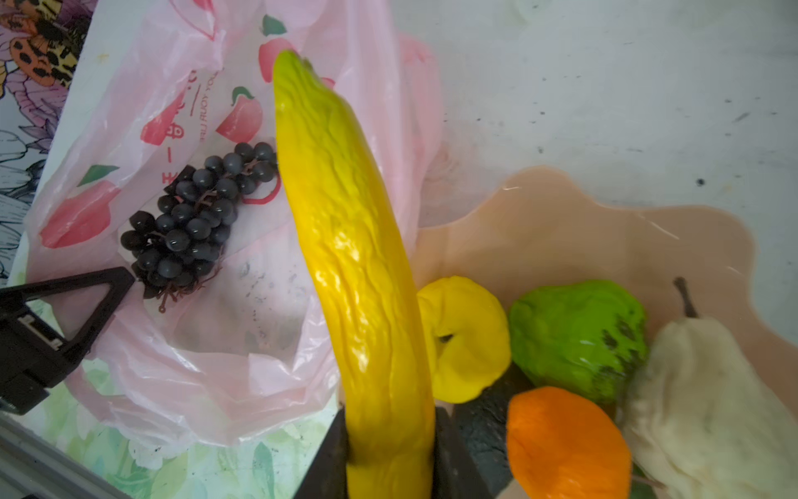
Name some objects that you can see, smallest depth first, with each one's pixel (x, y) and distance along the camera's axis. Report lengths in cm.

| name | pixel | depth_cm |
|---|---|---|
| yellow fruit | [350, 241] | 6.7 |
| orange fruit | [561, 444] | 12.4 |
| yellow fruit | [466, 325] | 15.0 |
| dark green avocado | [480, 422] | 17.0 |
| black grape bunch | [175, 251] | 25.3 |

